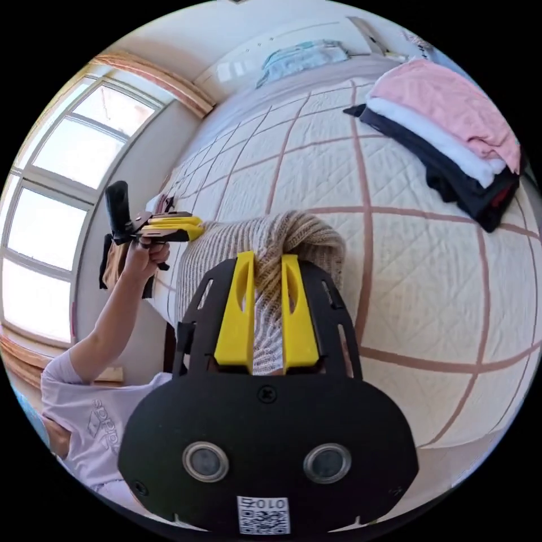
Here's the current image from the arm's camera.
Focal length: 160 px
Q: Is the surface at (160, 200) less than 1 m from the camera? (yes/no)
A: Yes
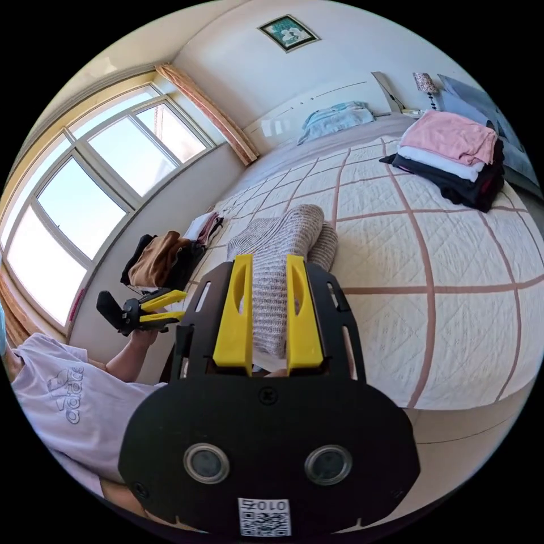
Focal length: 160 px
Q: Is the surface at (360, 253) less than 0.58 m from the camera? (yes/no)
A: Yes
